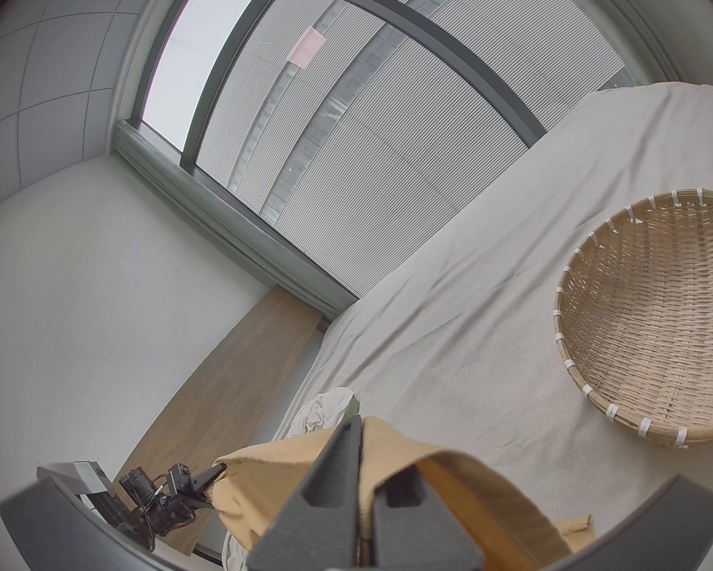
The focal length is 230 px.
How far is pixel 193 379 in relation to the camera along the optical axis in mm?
868

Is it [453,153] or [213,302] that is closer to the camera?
[453,153]

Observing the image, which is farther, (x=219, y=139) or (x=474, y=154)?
(x=219, y=139)

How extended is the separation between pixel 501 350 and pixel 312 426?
541mm

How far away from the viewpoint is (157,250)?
116.9 cm

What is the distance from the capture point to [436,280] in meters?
0.70

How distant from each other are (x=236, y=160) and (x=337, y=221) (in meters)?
0.80

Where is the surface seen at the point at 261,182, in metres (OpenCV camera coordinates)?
(-0.602, -0.658, 1.334)

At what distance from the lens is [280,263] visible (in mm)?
1386

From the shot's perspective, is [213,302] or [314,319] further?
[314,319]

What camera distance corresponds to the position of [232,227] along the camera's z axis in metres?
1.32

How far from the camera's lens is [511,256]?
1.468 feet

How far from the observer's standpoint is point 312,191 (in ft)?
4.20

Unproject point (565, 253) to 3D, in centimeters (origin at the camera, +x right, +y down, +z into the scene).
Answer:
(37.0, -6.2, 31.3)

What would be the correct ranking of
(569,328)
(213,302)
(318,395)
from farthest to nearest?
(213,302)
(318,395)
(569,328)

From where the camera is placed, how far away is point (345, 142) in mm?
1097

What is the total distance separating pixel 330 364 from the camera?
992 millimetres

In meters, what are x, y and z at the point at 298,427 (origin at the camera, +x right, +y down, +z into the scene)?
(-0.183, 0.435, 0.617)

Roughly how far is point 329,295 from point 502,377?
1.24m

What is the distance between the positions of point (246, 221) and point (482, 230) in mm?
1289

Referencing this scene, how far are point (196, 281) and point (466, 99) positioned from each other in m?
1.76

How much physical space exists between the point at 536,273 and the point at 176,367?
4.513 ft

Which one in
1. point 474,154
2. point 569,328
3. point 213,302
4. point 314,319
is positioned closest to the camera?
point 569,328
